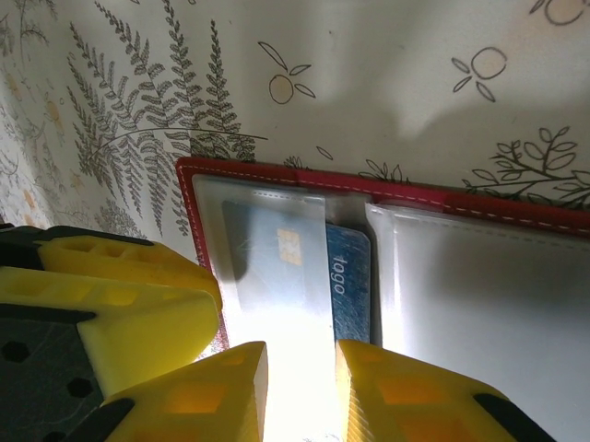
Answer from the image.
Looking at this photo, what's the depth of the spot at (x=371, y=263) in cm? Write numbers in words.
Ten centimetres
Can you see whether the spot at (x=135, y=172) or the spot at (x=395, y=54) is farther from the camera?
The spot at (x=135, y=172)
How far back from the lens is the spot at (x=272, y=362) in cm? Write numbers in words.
Fifteen centimetres
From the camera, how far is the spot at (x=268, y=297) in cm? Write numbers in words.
Thirteen centimetres
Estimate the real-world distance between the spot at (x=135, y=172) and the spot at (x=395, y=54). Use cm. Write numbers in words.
Fourteen centimetres
